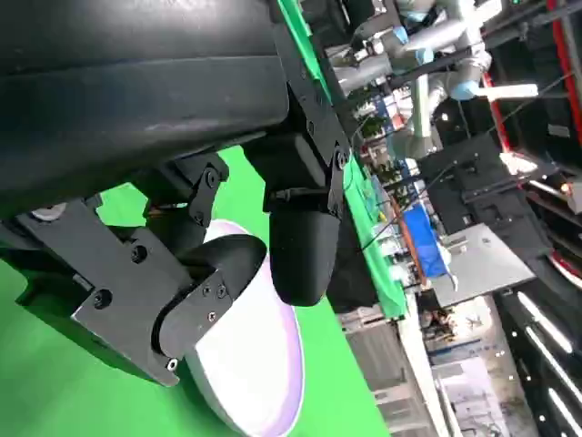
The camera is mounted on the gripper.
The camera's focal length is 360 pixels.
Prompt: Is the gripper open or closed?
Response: Partly open

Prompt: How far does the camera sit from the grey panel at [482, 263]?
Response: approximately 1.46m

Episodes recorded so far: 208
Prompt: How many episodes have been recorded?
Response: 208 episodes

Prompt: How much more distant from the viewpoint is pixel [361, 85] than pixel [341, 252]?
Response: approximately 0.37m

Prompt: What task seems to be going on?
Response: Reaching for a white dish

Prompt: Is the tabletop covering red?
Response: No, the tabletop covering is green.

